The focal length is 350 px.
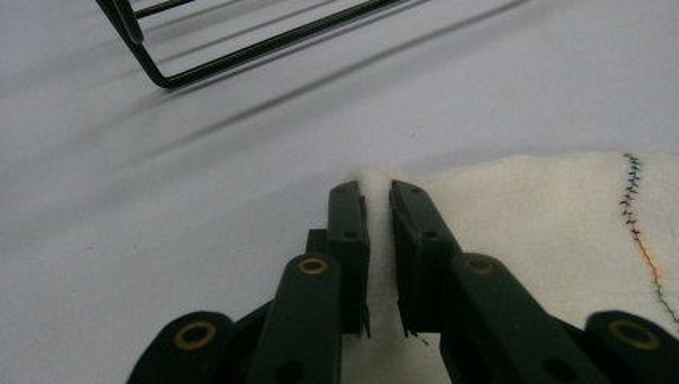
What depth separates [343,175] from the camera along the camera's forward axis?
0.403 ft

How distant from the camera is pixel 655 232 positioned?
98mm

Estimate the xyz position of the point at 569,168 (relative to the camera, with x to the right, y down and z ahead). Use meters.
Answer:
(0.069, -0.007, 0.103)

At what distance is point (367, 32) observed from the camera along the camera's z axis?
0.150 meters

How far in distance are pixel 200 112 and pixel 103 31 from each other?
0.058 m

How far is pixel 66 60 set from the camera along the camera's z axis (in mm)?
132

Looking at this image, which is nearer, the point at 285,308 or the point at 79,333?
the point at 285,308

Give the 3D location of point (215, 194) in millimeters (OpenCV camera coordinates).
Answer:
(-41, 1, 116)

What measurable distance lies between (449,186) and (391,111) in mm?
45

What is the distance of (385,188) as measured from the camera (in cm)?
9.8

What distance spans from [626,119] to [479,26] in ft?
0.238

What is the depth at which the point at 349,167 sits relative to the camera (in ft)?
0.407

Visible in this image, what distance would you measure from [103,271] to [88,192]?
0.090 feet

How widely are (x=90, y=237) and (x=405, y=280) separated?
0.097m

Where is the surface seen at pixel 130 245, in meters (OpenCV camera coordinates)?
(-0.065, 0.017, 0.108)

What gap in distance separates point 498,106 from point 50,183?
0.165 m

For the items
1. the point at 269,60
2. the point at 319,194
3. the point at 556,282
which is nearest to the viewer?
the point at 556,282

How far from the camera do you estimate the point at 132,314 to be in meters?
0.100

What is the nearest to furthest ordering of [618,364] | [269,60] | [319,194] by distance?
[618,364]
[319,194]
[269,60]

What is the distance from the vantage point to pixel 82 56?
13.4cm

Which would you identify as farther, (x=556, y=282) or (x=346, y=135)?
(x=346, y=135)

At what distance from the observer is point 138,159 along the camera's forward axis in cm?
11.9

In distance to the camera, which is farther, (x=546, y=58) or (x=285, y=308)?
(x=546, y=58)
